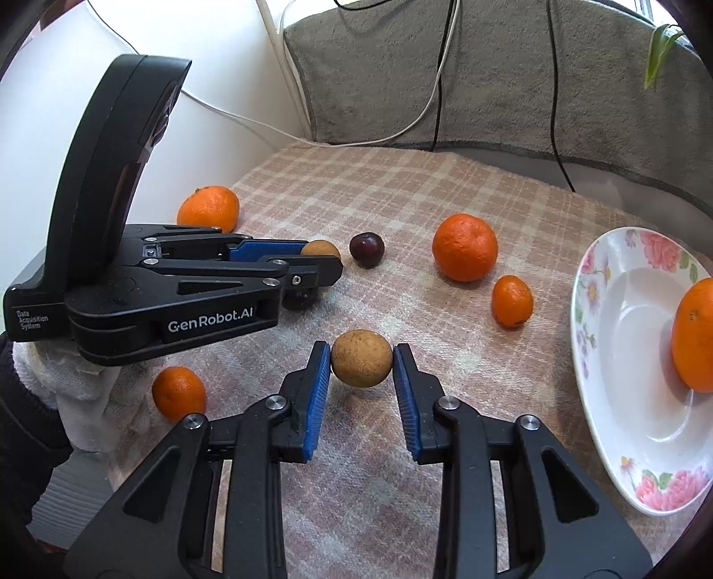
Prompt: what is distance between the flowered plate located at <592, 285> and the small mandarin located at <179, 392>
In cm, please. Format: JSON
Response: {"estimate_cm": 24.0}

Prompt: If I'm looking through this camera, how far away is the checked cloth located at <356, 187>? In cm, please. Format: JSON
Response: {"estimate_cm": 26.0}

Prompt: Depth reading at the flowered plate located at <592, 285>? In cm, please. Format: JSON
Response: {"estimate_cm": 10.7}

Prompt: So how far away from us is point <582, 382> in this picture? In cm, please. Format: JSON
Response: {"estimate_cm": 7.6}

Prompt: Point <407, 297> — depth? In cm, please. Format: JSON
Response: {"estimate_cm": 16.7}

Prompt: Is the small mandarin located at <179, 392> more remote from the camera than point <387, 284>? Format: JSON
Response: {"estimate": false}

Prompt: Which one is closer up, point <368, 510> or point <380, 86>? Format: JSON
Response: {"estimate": "point <368, 510>"}

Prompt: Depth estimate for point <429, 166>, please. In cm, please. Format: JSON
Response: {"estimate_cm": 25.4}

